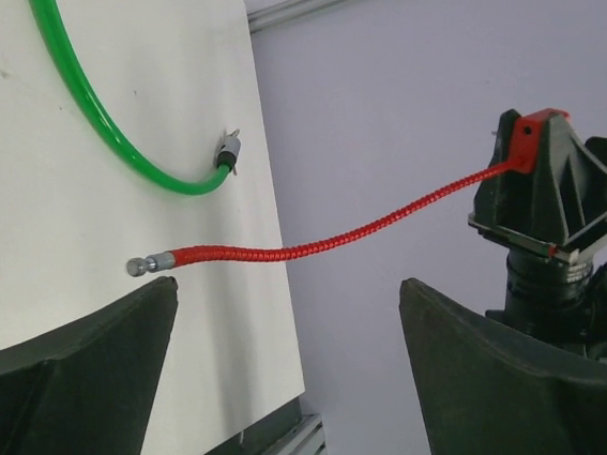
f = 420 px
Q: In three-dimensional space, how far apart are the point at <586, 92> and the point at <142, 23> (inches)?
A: 25.7
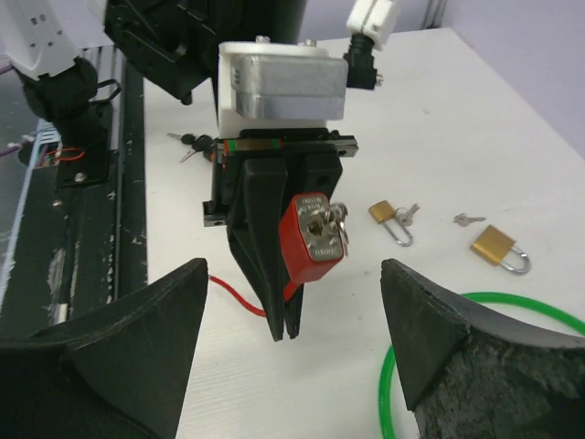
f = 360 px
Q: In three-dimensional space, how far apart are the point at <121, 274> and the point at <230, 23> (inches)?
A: 14.3
